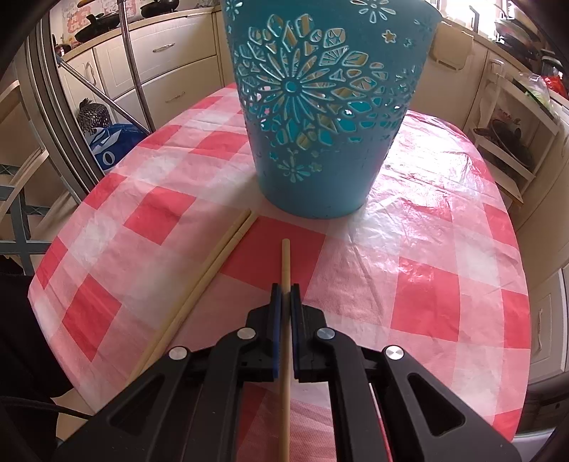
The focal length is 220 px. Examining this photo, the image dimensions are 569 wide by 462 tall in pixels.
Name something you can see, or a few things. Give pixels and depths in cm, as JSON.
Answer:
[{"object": "teal cut-out utensil holder", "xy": [320, 107], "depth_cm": 9.0}, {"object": "red-and-white checked tablecloth", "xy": [409, 249], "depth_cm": 14.8}, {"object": "blue bag", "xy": [110, 142], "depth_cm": 45.6}]

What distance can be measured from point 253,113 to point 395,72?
8.1cm

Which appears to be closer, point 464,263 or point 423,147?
point 464,263

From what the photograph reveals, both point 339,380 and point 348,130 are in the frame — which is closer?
point 339,380

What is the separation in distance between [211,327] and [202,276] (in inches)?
1.42

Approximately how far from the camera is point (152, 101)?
841 millimetres

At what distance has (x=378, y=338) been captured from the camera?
11.2 centimetres

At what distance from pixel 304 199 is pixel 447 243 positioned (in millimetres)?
128

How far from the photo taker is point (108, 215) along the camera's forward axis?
168 mm

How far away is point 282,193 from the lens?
155 mm

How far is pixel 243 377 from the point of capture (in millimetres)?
64

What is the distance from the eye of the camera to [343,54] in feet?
0.21

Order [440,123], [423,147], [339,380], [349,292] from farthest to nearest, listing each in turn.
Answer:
1. [440,123]
2. [423,147]
3. [349,292]
4. [339,380]

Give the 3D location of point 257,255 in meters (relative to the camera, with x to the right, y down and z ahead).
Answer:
(-0.020, 0.012, 0.148)

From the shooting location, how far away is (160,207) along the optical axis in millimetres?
175

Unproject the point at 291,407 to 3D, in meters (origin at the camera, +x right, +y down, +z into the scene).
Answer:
(0.003, 0.090, 0.091)

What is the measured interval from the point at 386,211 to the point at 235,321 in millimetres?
143

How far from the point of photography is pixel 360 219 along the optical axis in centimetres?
16.6
